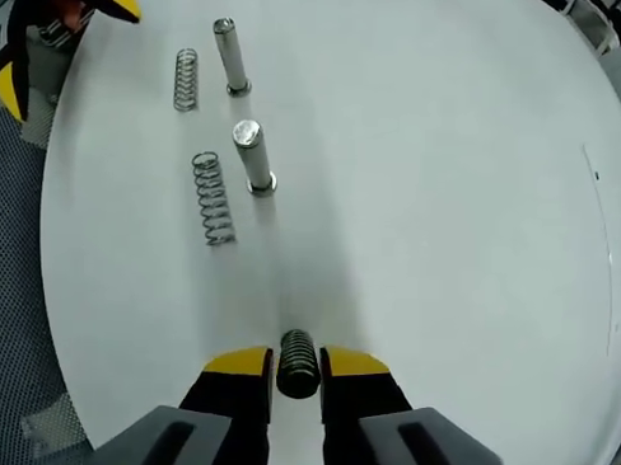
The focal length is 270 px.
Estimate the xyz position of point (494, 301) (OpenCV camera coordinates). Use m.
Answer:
(0.126, 0.046, 0.148)

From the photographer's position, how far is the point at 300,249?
144 mm

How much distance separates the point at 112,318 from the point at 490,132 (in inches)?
11.93

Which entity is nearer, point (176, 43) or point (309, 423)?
point (309, 423)

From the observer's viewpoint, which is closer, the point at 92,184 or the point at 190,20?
the point at 92,184

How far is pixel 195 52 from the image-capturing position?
16.2 centimetres

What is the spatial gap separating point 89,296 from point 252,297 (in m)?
0.11

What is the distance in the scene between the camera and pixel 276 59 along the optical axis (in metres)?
0.17

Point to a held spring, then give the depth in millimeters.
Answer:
(298, 365), 104 millimeters

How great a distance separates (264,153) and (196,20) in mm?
190

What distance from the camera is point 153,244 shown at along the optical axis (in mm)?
138

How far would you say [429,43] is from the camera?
184mm

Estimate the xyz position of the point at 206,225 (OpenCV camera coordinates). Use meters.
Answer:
(-0.057, -0.004, 0.142)

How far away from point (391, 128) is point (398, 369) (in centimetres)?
14.8

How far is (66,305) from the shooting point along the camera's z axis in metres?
0.12

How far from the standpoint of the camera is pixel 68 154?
0.14 m

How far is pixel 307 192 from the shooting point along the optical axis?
149mm
